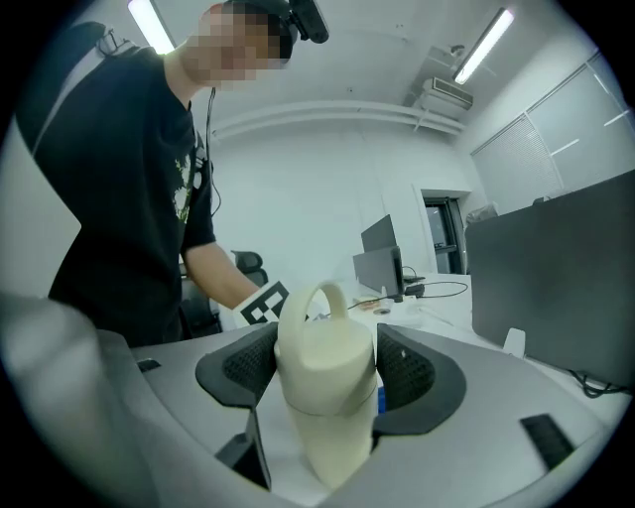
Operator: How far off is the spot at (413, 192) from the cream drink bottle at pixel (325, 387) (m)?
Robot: 2.30
